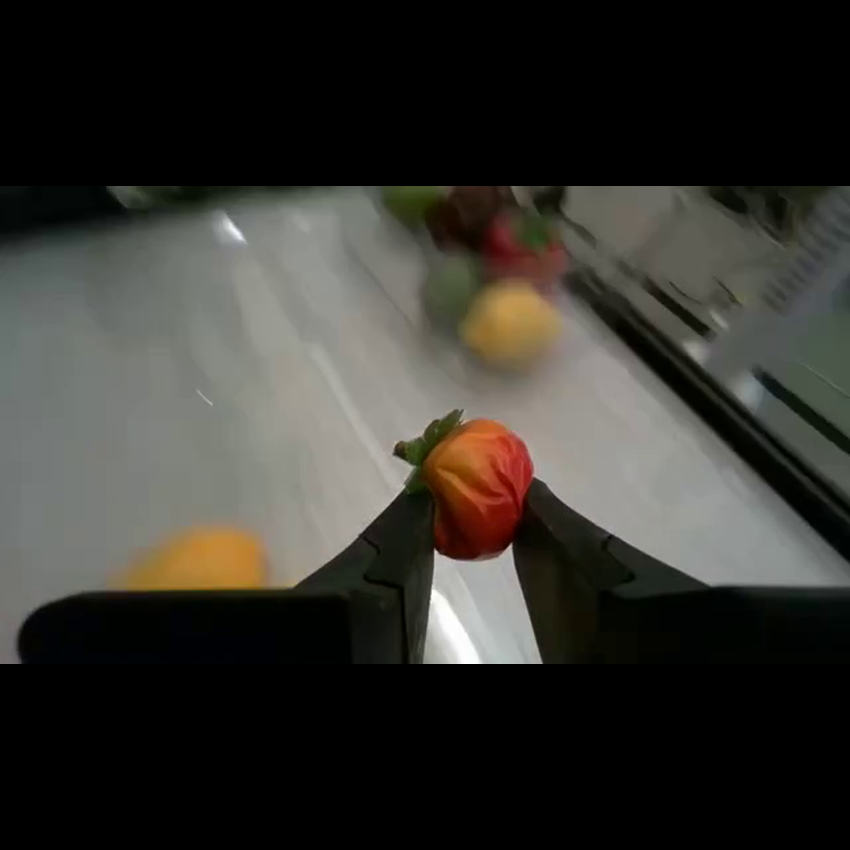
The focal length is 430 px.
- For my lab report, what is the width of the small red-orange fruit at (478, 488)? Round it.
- 0.02 metres
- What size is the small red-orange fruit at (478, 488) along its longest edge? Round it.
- 0.03 metres
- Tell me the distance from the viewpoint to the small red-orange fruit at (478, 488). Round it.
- 0.09 metres
